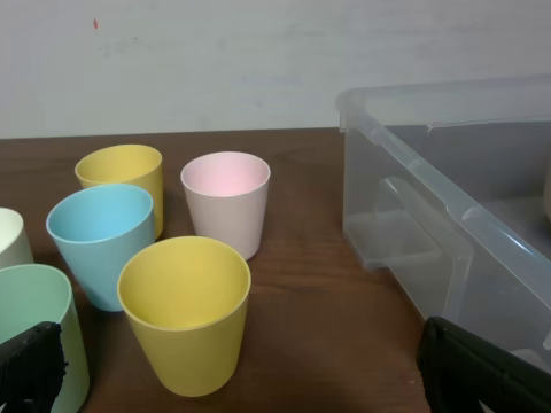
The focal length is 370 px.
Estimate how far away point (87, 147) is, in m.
0.563
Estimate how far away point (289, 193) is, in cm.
43.9
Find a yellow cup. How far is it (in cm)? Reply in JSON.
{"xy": [186, 277], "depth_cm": 25.2}
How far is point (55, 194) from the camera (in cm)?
45.3
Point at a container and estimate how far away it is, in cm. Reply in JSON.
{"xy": [451, 142], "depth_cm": 35.2}
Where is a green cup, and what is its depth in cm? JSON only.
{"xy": [20, 297], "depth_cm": 23.3}
